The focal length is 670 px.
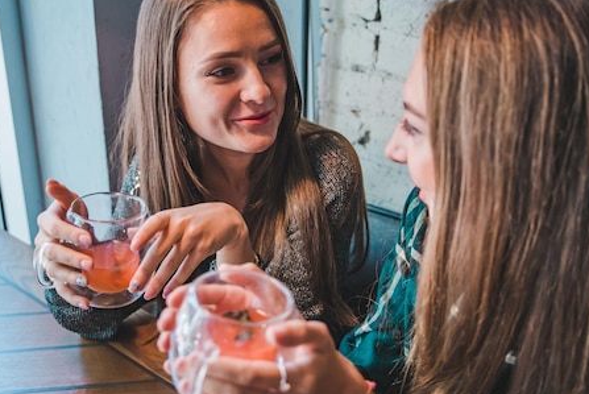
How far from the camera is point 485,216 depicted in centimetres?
73

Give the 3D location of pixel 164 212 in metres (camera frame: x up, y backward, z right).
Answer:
(-0.02, -0.91, -0.18)

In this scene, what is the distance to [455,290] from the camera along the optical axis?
794 mm

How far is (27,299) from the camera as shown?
1.18m

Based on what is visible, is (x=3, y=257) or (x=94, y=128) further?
(x=94, y=128)

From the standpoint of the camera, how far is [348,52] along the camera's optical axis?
158 centimetres

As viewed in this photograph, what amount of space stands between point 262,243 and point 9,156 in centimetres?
105

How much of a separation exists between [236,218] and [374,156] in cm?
68

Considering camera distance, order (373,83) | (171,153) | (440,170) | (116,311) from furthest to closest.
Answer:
(373,83) > (171,153) > (116,311) > (440,170)

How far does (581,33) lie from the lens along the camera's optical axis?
68 centimetres

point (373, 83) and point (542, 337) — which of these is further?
point (373, 83)

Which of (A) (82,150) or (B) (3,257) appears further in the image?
(A) (82,150)

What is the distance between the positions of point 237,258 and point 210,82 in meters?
0.31

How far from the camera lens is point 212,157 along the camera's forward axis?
1.40 meters

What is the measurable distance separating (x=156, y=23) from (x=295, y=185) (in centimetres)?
40

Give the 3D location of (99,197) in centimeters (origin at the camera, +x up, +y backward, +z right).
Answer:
(0, -103, -30)

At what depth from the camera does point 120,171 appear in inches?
72.7

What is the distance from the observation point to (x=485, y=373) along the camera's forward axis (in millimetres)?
825

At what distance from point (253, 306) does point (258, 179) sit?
2.34ft

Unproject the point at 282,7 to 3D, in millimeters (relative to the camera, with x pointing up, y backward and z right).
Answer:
(504, -1784, -32)

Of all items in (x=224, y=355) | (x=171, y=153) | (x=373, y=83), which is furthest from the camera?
(x=373, y=83)

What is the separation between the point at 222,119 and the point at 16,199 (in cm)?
111

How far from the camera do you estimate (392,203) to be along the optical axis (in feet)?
5.55
